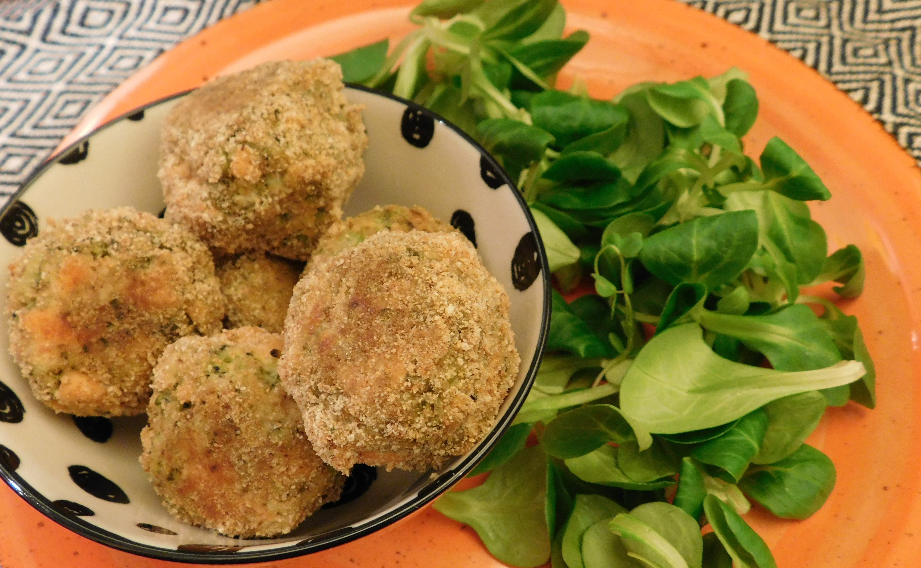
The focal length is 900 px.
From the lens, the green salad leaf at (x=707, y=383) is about two hundred ten millimetres away.
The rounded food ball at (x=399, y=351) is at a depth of one hundred sixty-six millimetres.
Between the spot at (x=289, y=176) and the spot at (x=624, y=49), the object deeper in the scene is the spot at (x=624, y=49).
